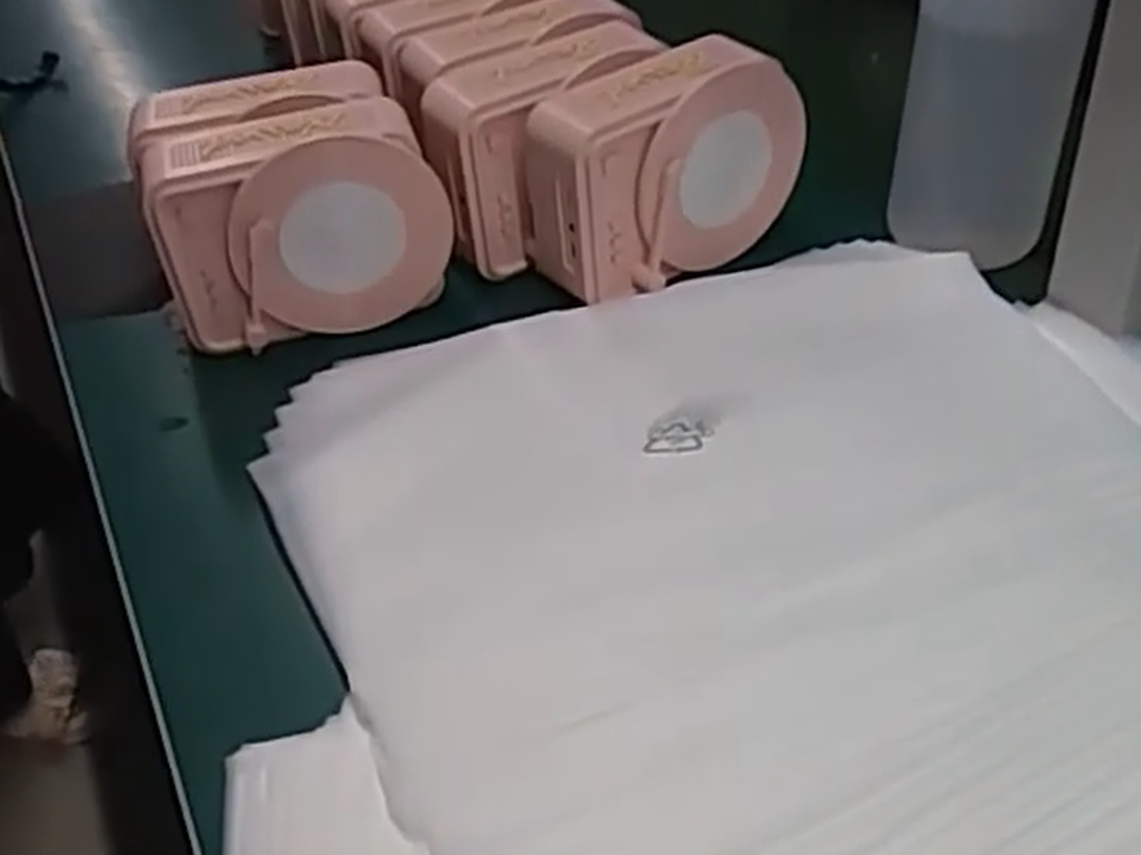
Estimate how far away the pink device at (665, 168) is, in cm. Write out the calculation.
Endpoints: (525, 168), (801, 168)
True span ≈ 13.8 cm
Apparent span = 801 − 525 = 276 px
Focal length ≈ 1170 px
Depth = focal length × true span / apparent span = 1170 × 13.8 / 276 = 58.5 cm
